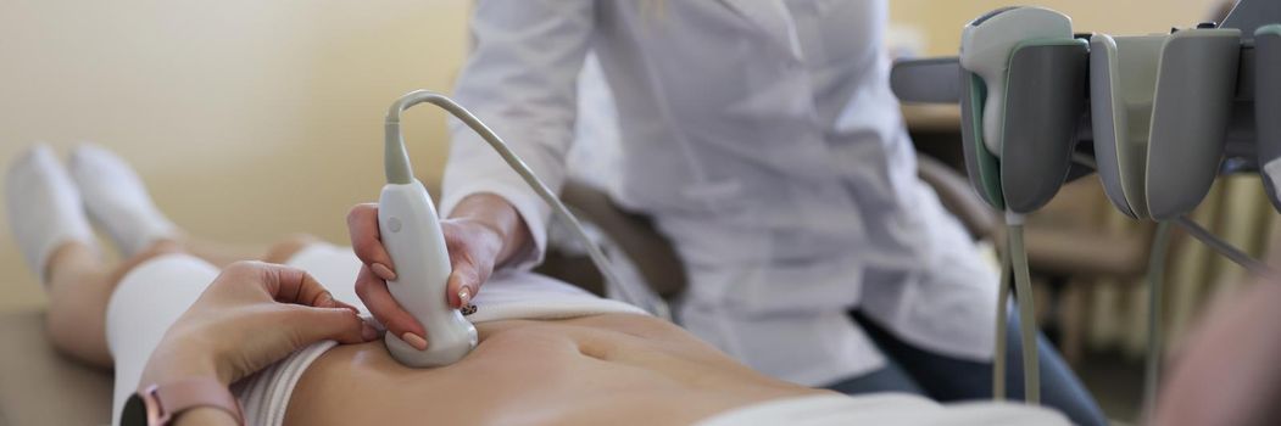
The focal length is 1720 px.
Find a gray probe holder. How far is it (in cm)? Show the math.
Pixel: (1162, 118)
Edge pixels: (1141, 218), (1180, 31)
Size in the image = √((1180 - 1141)² + (218 - 31)²) = 191 px
Real size ≈ 12.5 cm
Distance from the camera = focal length × real size / size in the image = 1720 × 12.5 / 191 = 112.6 cm
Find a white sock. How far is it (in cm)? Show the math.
Pixel: (118, 200)
Edge pixels: (76, 149), (154, 242)
Size in the image = √((154 - 76)² + (242 - 149)²) = 121 px
Real size ≈ 16.6 cm
Distance from the camera = focal length × real size / size in the image = 1720 × 16.6 / 121 = 236.0 cm
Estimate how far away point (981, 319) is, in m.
1.880
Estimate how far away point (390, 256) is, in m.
1.292
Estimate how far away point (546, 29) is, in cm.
163.8
